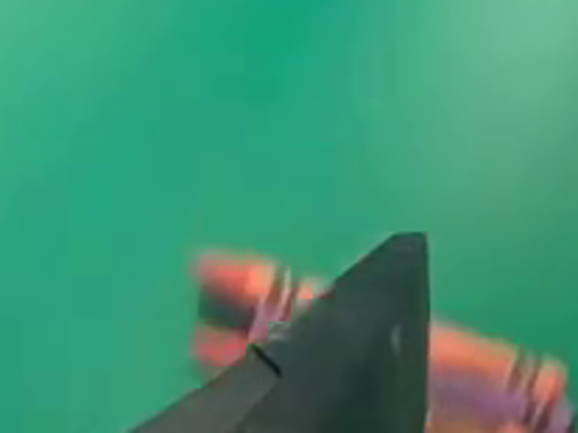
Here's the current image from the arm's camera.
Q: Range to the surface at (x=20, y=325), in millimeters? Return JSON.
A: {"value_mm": 213}
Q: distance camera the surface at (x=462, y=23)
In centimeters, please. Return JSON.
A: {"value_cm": 29.5}
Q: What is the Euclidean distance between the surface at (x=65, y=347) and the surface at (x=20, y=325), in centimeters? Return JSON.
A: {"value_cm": 1.1}
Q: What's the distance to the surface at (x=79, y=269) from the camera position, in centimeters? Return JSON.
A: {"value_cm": 22.3}
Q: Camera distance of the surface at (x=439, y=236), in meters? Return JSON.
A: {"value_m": 0.244}
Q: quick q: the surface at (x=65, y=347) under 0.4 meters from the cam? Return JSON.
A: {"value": true}
